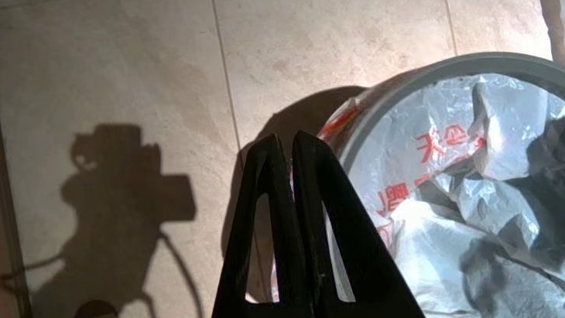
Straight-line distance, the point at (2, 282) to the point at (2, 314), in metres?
Somewhere around 0.041 m.
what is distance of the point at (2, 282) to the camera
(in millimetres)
Its depth is about 587 mm.
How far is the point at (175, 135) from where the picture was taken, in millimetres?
The camera is 676 mm from the point at (175, 135).
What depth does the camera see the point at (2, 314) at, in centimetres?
Roughly 56.7 cm.
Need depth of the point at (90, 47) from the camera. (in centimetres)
67.0 cm.
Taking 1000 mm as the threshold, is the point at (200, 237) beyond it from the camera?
Nope.
